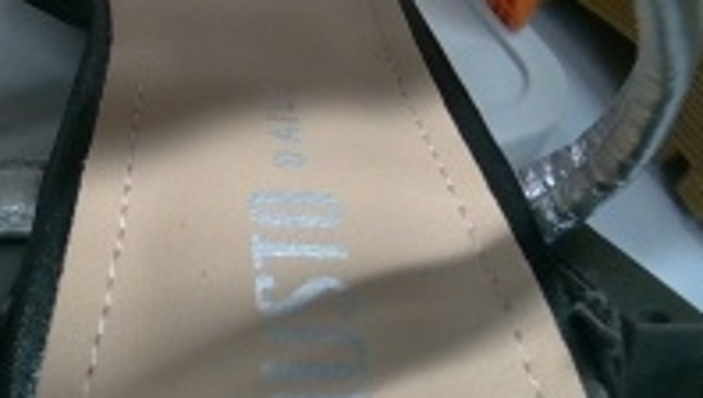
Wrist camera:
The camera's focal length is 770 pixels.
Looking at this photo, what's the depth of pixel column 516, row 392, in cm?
7.2 cm.
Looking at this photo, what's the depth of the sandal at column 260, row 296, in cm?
7.5 cm.
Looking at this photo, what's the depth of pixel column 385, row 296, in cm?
7.8 cm.
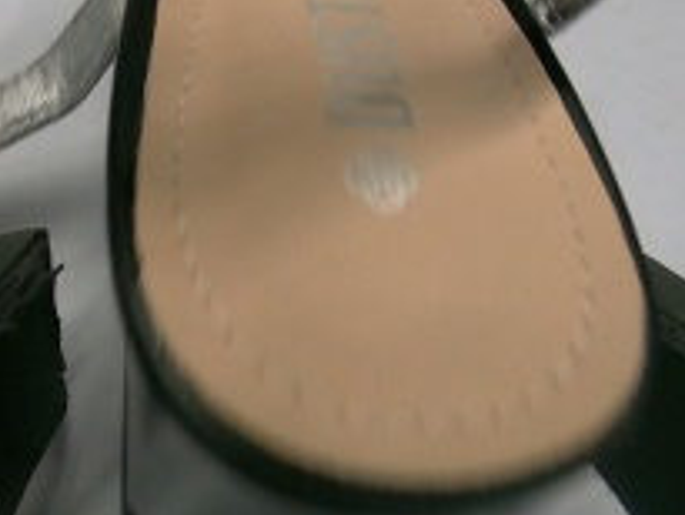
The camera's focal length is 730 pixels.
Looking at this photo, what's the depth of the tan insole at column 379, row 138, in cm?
7.5 cm.
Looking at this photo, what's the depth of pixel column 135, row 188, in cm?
6.5 cm.
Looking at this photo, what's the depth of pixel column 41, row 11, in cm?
13.7 cm.
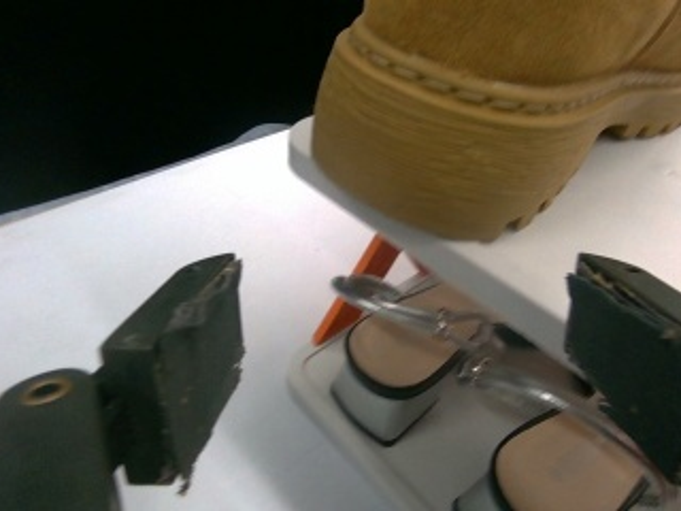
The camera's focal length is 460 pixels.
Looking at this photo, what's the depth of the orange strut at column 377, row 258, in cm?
29.4 cm.
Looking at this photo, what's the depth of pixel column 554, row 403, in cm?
18.8 cm.
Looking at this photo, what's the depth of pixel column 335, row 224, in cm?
42.4 cm.
